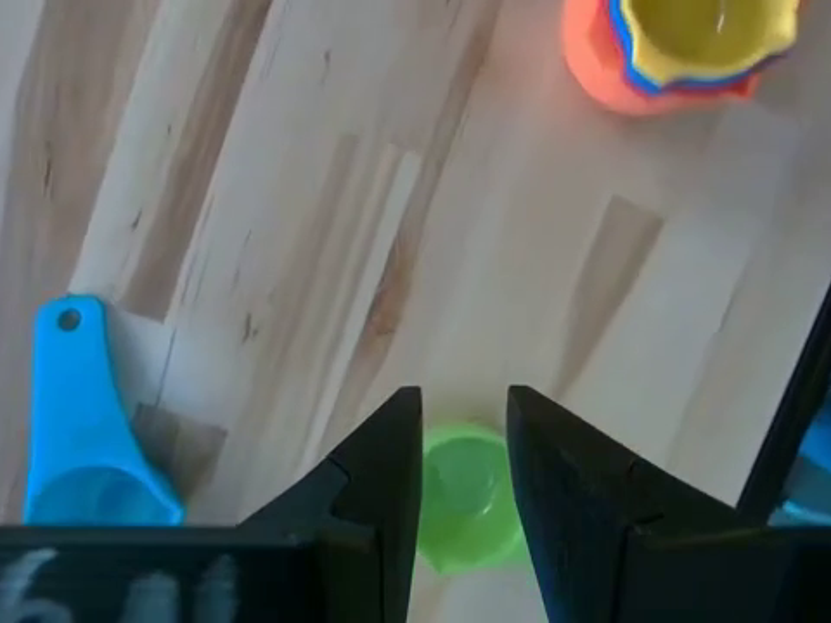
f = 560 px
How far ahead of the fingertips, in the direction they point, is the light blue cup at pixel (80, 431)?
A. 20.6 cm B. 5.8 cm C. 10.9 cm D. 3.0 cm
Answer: C
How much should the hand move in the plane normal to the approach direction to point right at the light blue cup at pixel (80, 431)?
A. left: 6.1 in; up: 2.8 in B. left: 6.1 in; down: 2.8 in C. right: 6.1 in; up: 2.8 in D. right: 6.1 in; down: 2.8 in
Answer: B
